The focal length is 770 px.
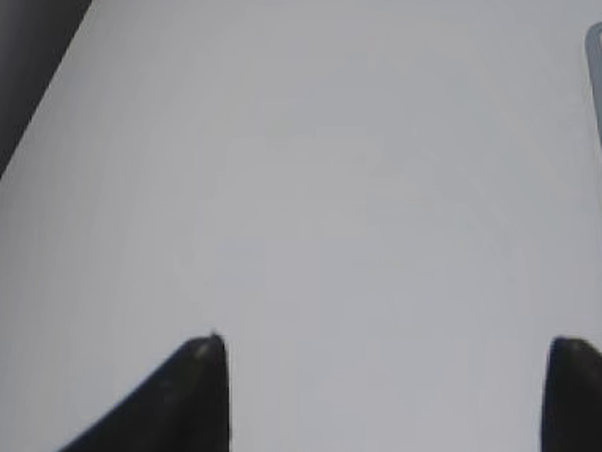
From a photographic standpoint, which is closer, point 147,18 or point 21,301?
point 21,301

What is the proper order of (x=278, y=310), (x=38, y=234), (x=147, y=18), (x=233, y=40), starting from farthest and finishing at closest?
(x=147, y=18)
(x=233, y=40)
(x=38, y=234)
(x=278, y=310)

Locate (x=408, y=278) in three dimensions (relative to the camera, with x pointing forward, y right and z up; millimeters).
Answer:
(397, 55, -27)

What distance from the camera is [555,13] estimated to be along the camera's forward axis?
492 millimetres

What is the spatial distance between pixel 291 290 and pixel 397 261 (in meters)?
0.06

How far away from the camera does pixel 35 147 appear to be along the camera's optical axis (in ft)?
1.75

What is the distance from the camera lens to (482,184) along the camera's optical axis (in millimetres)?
422

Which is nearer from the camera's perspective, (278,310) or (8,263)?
(278,310)

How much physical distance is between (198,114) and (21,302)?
6.20 inches

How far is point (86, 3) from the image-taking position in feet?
2.35

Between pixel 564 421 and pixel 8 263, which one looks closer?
pixel 564 421

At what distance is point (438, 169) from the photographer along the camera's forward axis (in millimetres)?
436

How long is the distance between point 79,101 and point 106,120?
3.3cm

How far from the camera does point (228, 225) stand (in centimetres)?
44.9

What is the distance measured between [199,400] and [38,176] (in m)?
0.43

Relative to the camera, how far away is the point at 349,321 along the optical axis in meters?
0.39

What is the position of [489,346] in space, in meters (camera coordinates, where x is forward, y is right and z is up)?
(0.363, 0.089, -0.057)

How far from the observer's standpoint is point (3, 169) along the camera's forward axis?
0.57 m

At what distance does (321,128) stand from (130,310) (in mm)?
156

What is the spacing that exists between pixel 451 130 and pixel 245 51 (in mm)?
170

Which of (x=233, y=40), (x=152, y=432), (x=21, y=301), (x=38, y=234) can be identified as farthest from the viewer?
(x=233, y=40)

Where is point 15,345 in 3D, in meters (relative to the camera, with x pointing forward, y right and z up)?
(0.434, -0.151, -0.063)

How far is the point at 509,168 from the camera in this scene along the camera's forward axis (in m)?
0.42
